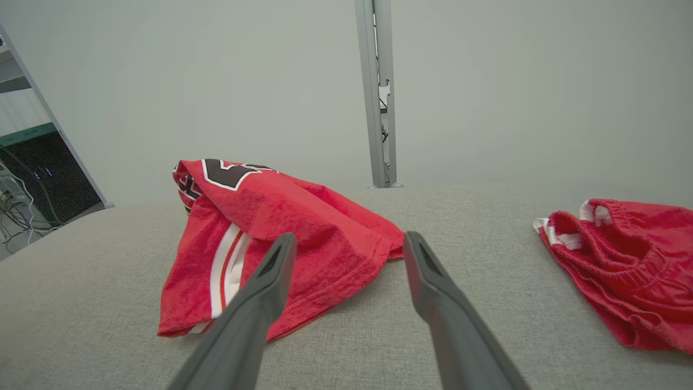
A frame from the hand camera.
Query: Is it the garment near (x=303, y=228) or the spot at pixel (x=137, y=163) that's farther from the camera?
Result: The spot at pixel (x=137, y=163)
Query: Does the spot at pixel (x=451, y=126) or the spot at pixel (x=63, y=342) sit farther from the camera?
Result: The spot at pixel (x=451, y=126)
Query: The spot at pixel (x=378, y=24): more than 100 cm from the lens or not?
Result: No
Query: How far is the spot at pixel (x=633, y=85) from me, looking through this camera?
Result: 50.6 cm
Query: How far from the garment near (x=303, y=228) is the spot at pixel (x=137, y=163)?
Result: 87.7 cm
